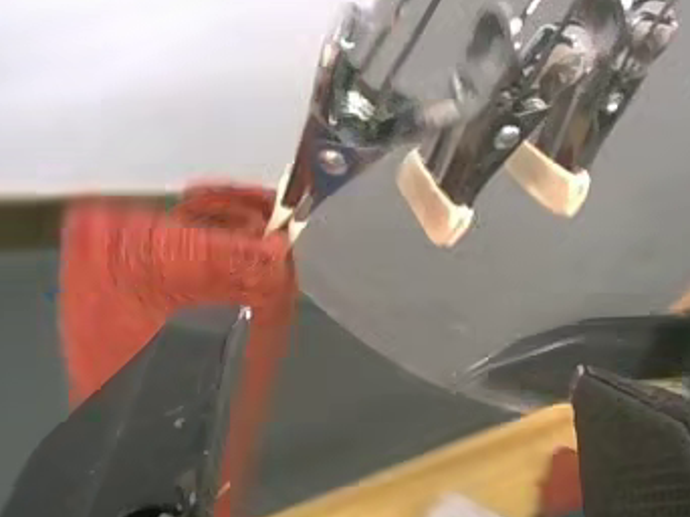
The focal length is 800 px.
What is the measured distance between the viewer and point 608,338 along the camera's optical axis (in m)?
0.213

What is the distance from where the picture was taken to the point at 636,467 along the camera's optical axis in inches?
3.24

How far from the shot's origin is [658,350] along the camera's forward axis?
0.220 meters

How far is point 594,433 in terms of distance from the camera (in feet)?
0.310

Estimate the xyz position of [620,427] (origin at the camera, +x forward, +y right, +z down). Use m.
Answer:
(0.088, 0.031, 0.019)

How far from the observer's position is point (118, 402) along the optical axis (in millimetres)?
71

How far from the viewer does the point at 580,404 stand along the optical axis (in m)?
0.100

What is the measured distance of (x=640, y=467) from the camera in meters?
0.081

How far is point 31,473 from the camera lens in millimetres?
64

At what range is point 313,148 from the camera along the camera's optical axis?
6.52 inches

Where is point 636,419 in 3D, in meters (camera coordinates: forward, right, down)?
(0.085, 0.032, 0.018)
